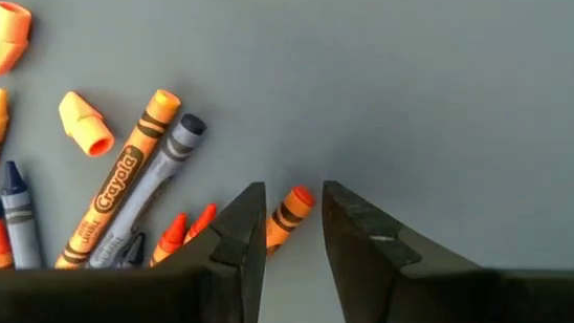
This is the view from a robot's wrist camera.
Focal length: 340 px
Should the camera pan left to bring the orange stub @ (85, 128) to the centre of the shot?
yes
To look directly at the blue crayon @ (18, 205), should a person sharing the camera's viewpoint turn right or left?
left
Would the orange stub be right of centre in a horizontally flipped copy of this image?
yes
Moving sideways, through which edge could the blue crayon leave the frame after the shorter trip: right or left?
left
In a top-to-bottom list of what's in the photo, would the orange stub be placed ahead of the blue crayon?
yes
